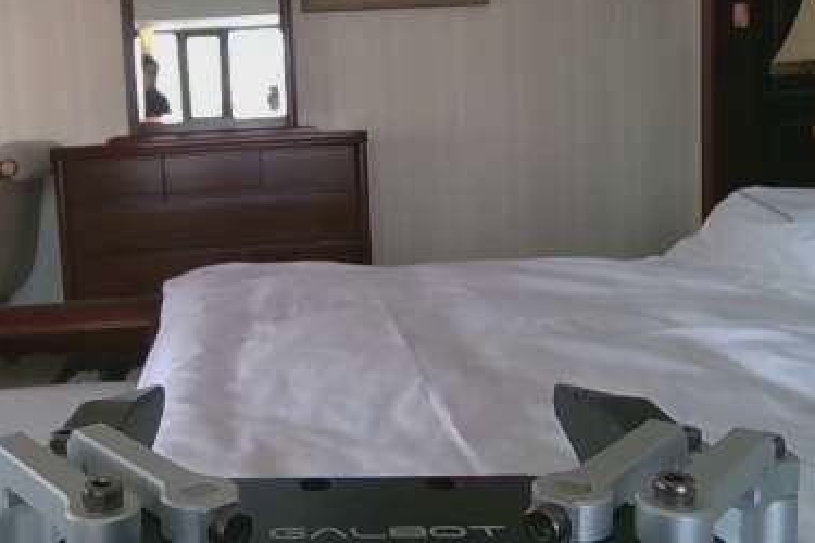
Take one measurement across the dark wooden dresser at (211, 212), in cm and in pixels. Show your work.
Actual size ≈ 114.1 cm
Opposite edges: (60, 220), (368, 204)
Size in pixels = √((368 - 60)² + (220 - 204)²) = 308 px
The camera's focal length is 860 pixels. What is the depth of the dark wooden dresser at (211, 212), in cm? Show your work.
Distance = focal length · actual size / size in pixels = 860 · 114.1 / 308 = 318.6 cm
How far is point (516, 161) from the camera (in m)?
3.76
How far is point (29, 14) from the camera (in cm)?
351.8
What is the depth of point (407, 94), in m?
3.69
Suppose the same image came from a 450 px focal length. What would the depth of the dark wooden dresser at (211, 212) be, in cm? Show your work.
Distance = focal length · actual size / size in pixels = 450 · 114.1 / 308 = 166.7 cm
